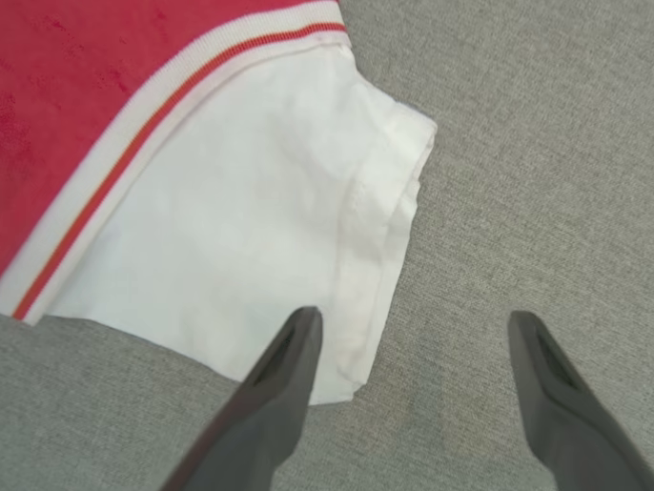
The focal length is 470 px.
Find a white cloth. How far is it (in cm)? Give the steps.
Pixel: (255, 231)
Edges: (202, 361), (311, 50)
Size in the image = √((311 − 202)² + (361 − 50)²) = 330 px
Physical size ≈ 11.6 cm
Distance = focal length × physical size ÷ size in the image = 470 × 11.6 ÷ 330 = 16.5 cm
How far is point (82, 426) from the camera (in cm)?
17.4
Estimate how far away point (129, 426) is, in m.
0.175
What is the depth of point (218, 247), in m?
0.166
